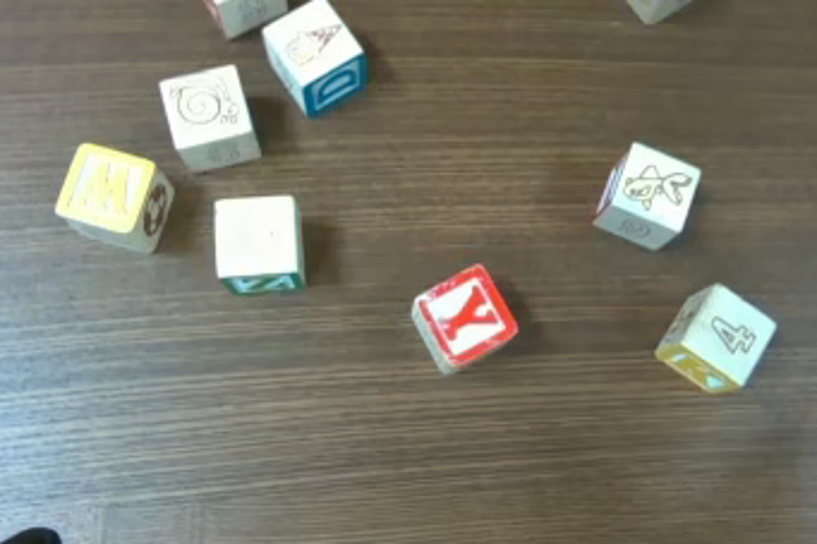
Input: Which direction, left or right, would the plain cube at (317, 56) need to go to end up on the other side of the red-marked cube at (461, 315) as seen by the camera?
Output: right
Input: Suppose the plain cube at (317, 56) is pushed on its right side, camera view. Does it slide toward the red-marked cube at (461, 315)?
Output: no
